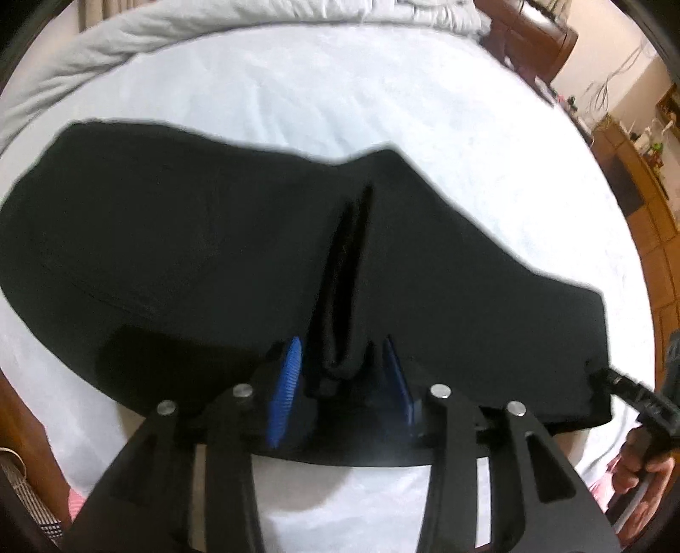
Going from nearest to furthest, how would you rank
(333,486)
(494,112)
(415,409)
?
(415,409) → (333,486) → (494,112)

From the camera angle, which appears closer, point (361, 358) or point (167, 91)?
point (361, 358)

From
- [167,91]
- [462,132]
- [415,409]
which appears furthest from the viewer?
[462,132]

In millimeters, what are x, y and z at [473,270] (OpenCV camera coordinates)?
(97, -8, 175)

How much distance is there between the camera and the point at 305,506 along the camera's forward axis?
12.1 centimetres

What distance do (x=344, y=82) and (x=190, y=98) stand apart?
0.669 feet

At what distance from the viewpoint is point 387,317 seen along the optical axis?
14.9cm

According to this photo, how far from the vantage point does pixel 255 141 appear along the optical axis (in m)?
0.21

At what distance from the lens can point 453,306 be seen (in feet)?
0.53

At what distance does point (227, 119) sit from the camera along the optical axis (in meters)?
0.21

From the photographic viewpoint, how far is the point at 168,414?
2.41 inches

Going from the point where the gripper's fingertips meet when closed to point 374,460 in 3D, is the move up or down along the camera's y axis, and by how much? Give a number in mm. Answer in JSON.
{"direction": "down", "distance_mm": 60}

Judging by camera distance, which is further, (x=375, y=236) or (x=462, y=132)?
(x=462, y=132)

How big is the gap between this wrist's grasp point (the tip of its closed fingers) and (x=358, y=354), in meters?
0.01

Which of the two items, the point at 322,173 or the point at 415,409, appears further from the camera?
the point at 322,173

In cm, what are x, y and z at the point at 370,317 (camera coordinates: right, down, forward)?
(1.7, 2.0, 14.6)

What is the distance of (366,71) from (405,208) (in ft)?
1.04

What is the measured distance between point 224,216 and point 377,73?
36.8cm

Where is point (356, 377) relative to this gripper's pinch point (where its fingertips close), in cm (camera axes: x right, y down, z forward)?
(0.8, 1.7, 0.5)

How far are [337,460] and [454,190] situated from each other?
0.26 m

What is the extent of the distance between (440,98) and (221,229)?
0.41 metres

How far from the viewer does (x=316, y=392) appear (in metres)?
0.13

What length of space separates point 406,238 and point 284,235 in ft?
0.26

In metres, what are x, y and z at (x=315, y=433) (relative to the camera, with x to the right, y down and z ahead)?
(-0.013, 0.078, 0.119)

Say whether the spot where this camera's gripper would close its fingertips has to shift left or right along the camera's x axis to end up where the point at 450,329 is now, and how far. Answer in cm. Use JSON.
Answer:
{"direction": "right", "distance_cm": 7.0}

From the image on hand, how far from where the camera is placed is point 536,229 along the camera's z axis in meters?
0.27

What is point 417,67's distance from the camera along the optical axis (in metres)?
0.38
